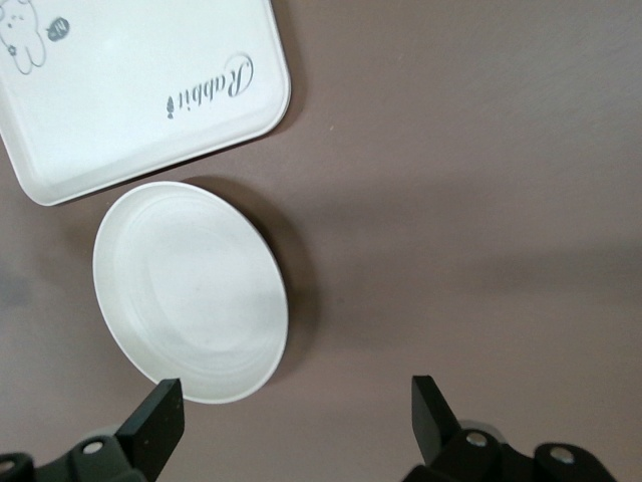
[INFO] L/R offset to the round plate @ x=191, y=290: 4.3 in to the left
